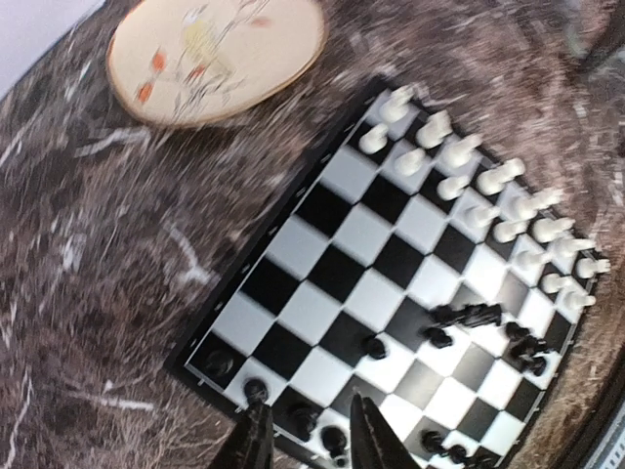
Query: Sideways and up-down adjustment to point the claw at the oval beige plate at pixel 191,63?
[1] right by 10.3 cm; up by 12.1 cm [2] right by 10.3 cm; down by 12.1 cm [3] left by 10.3 cm; up by 12.1 cm [4] left by 10.3 cm; down by 12.1 cm
Result: [3]
Query: The gripper needs to line up with the board at pixel 361,249; what side-to-side move does that take?
[1] right by 3.6 cm [2] left by 3.6 cm
Result: [1]
Query: If the gripper moves 20 cm in the direction it points, is it still short of the black pawn at pixel 374,347, or not?
[1] No [2] Yes
Result: [1]
Query: On which side, left or right, of the fingers is the black pawn at pixel 374,347?
[1] left [2] right
Result: [2]
Query: How far must you still advance to be level with the board at pixel 361,249?
[1] 14.1 cm [2] 64.8 cm [3] 6.6 cm [4] 30.2 cm
Result: [1]
